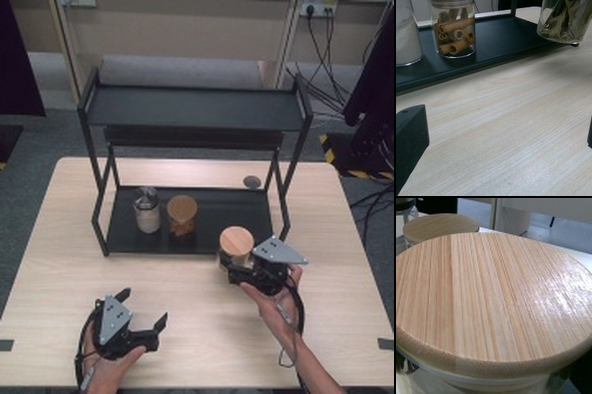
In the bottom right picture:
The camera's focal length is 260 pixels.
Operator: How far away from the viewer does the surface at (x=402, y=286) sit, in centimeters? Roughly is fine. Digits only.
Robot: 7
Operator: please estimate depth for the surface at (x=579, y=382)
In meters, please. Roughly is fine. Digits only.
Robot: 0.09
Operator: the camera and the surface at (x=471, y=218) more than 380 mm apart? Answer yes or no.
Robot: no
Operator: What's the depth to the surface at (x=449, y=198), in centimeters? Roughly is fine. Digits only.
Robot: 129
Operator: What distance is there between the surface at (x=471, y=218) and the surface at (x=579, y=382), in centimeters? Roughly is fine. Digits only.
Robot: 20
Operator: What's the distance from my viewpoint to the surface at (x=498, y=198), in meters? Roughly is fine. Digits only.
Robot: 1.74
